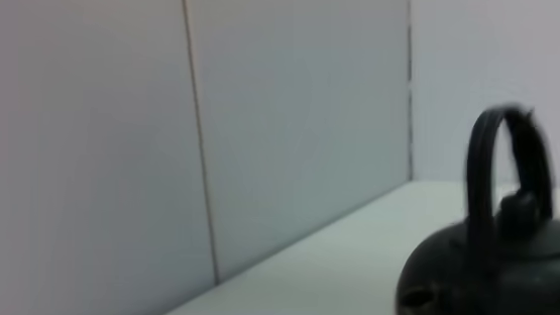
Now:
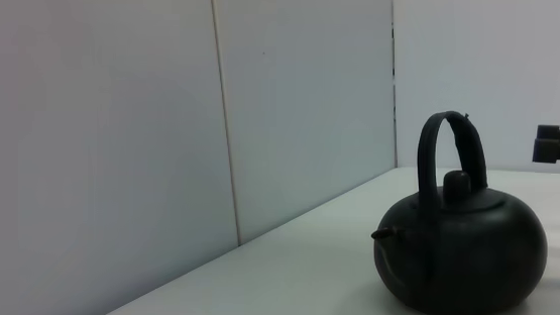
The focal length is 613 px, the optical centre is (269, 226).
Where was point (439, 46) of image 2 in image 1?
[465, 38]
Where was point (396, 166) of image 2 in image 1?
[411, 178]
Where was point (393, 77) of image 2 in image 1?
[408, 79]
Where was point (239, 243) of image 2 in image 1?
[217, 281]
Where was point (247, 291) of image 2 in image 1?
out of view
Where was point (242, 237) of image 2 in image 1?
[221, 272]
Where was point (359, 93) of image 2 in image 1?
[369, 93]
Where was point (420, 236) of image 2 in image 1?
[468, 295]
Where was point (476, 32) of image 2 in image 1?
[511, 21]
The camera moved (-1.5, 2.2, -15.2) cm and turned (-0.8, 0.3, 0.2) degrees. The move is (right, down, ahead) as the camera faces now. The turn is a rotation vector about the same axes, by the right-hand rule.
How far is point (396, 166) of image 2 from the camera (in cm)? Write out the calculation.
In image 1: (411, 178)
Lens distortion: small
With the camera's turn undone = (411, 178) rotated by (0.8, -0.3, -0.2) degrees = (408, 169)
Disparity in x = 408 − 396 = 12 px
Pixels from centre = 408 − 269 = 139 px
Depth = (focal length × move right − pixels from centre × move ahead) / disparity = (613 × (-1.5) − 139 × (-15.2)) / 12 = (-919.5 − (-2112.8)) / 12 = 1193.3 / 12 = 99.4 cm
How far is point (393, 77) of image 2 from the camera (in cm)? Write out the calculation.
In image 1: (408, 79)
Lens distortion: small
With the camera's turn undone = (408, 79) rotated by (0.8, -0.3, -0.2) degrees = (405, 70)
Disparity in x = 405 − 393 = 12 px
Pixels from centre = 405 − 269 = 136 px
Depth = (focal length × move right − pixels from centre × move ahead) / disparity = (613 × (-1.5) − 136 × (-15.2)) / 12 = (-919.5 − (-2067.2)) / 12 = 1147.7 / 12 = 95.6 cm
